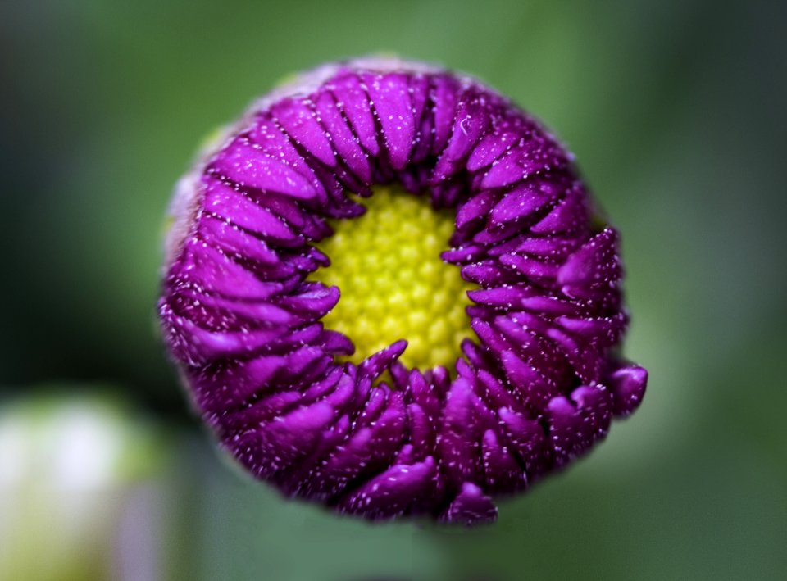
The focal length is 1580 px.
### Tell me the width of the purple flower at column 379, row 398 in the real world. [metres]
Best guess: 0.018 metres.

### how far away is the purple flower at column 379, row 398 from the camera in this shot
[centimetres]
The depth is 6.4 centimetres.

